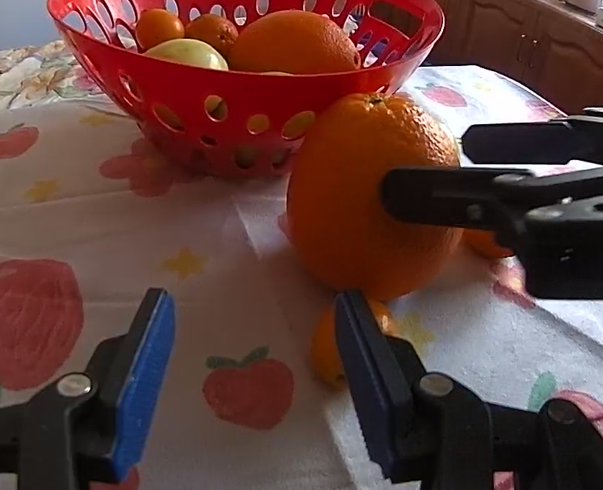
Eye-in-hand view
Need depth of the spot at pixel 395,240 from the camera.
Roughly 0.161 meters.
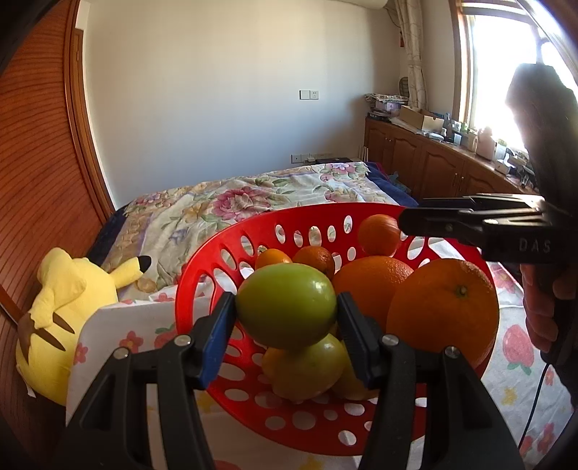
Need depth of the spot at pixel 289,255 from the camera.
Roughly 0.238 meters.
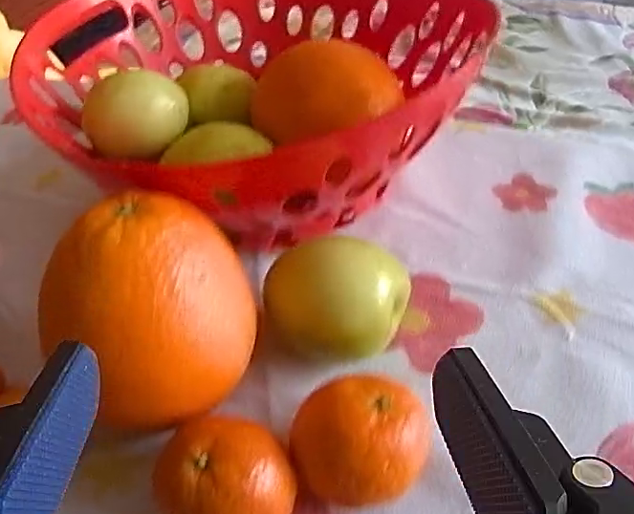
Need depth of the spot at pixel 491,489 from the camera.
Roughly 0.088 meters.
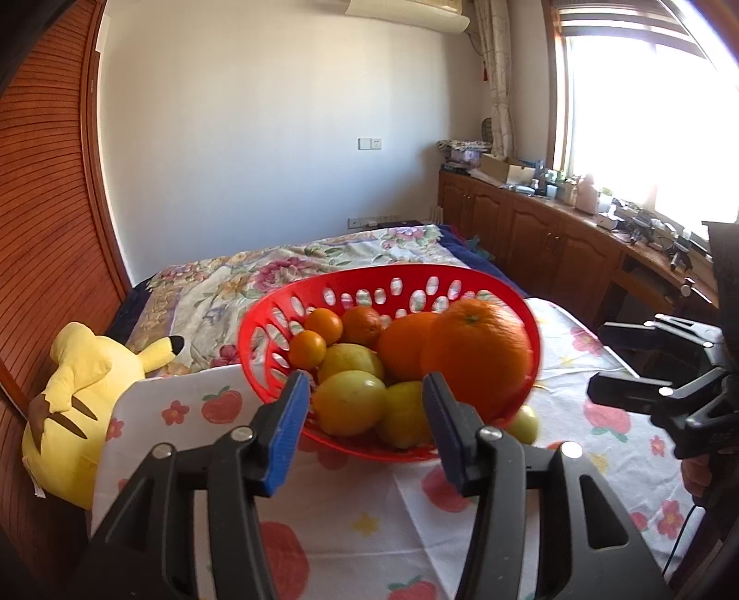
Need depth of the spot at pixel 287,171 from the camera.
Roughly 1.709 meters.
